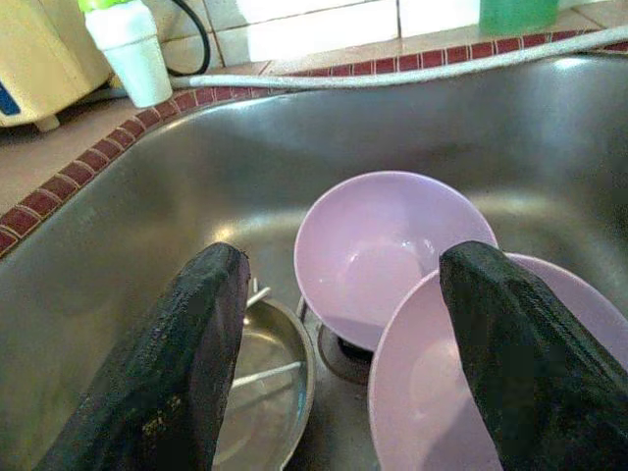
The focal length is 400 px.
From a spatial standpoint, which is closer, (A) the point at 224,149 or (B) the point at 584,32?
(B) the point at 584,32

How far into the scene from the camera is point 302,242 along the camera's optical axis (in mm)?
297

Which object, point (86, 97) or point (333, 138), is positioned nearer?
point (333, 138)

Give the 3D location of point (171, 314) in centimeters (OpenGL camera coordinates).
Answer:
(-2.5, -1.4, -6.7)

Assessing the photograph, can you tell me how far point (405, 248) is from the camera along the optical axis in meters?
0.304

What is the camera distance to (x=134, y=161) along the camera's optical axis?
336 mm

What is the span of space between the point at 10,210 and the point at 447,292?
27.5cm

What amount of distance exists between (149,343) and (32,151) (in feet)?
1.162

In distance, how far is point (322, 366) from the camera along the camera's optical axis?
1.000 ft

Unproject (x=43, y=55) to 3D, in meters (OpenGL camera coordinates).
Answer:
(-0.229, 0.147, -0.328)

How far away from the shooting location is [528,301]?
2.73 inches

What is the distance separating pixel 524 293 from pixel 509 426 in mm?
24

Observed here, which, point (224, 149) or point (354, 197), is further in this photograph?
point (224, 149)

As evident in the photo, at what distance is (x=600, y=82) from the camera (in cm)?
28.7

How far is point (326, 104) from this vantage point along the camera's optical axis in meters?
0.345

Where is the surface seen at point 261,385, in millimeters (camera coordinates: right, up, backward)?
(-38, -109, -277)

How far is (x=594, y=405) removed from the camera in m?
0.055

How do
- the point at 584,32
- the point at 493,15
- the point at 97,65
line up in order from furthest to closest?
the point at 97,65 > the point at 493,15 > the point at 584,32

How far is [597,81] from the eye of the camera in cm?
28.8

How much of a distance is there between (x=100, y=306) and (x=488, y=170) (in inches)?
13.35

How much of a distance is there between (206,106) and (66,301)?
0.206 metres

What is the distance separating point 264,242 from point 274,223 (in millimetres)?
23

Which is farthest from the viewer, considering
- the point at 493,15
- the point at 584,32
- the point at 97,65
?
the point at 97,65
